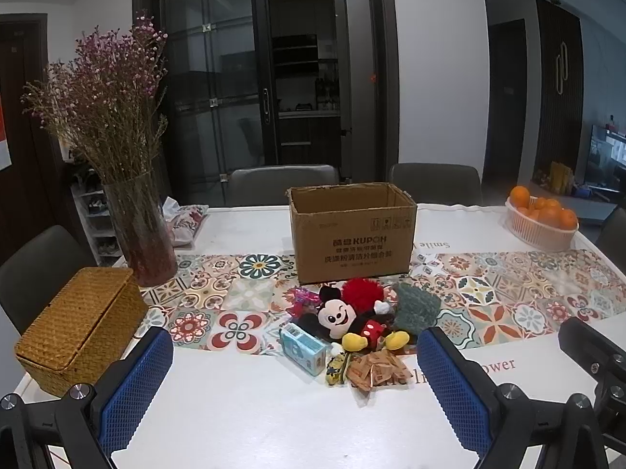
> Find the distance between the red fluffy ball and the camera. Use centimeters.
47.7 cm
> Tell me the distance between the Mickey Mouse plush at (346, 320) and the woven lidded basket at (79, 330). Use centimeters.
42.2 cm
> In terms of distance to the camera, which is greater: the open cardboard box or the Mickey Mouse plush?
the open cardboard box
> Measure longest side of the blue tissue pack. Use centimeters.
7.9 cm
